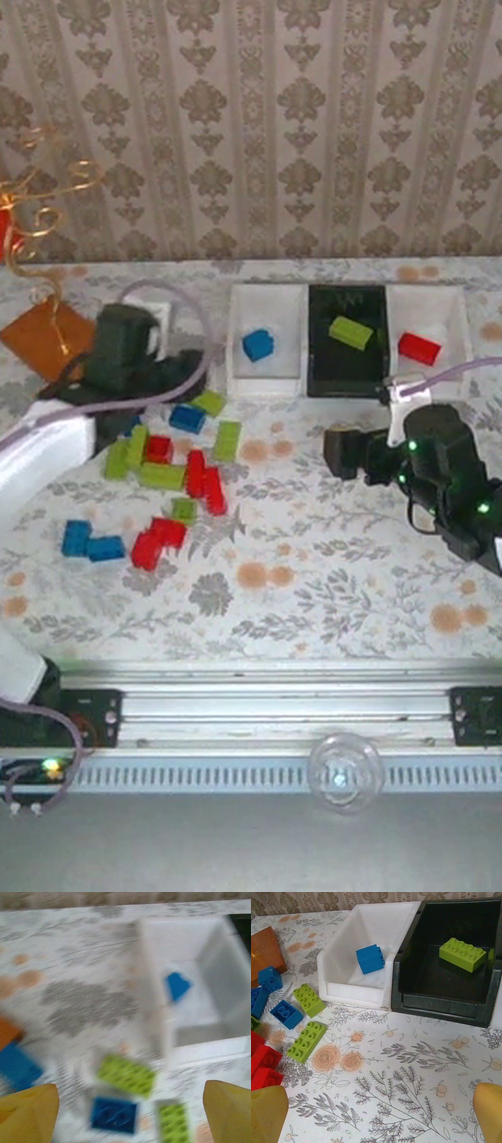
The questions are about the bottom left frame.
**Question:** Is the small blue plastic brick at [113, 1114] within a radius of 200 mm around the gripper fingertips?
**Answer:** yes

